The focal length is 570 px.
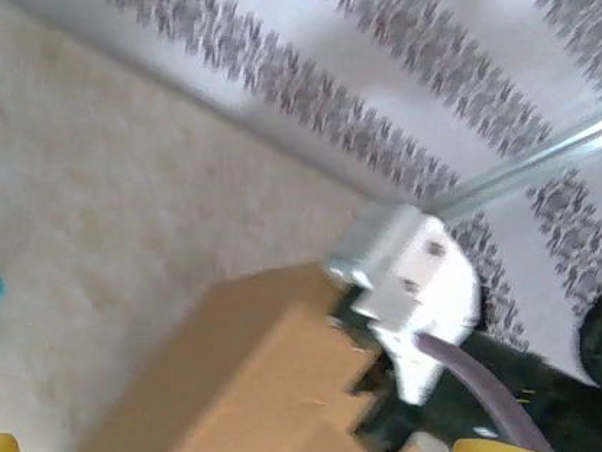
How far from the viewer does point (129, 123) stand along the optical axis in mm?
520

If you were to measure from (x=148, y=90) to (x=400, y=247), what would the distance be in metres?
0.41

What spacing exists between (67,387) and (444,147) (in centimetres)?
60.1

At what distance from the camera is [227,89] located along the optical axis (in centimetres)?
63.9

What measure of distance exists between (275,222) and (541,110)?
38.2 centimetres

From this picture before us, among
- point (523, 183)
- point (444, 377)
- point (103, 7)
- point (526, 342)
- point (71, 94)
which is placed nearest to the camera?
point (444, 377)

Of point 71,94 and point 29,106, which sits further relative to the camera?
point 71,94

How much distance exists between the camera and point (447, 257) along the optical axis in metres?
0.24

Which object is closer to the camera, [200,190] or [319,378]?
[319,378]

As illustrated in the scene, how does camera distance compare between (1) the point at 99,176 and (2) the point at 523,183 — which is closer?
(1) the point at 99,176

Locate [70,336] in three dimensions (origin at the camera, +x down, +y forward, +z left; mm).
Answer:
(77, 378, 161)

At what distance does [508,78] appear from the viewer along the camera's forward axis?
709 mm

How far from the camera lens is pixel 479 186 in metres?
0.88

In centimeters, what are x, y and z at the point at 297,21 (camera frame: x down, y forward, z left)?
(-20.3, 58.3, 0.5)

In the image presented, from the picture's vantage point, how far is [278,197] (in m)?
0.67

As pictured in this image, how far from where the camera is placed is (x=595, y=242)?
772 millimetres

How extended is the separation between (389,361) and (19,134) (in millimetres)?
327

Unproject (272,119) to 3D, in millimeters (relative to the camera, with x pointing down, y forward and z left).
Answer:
(-127, 695, 36)

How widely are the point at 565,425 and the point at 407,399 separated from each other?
2.45 inches

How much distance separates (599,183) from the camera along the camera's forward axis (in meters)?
0.79

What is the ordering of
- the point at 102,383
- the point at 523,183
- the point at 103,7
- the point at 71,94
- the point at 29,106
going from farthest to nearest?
the point at 523,183
the point at 103,7
the point at 71,94
the point at 29,106
the point at 102,383

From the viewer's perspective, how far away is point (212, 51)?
1.943ft

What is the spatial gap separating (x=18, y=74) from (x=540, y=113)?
625 mm
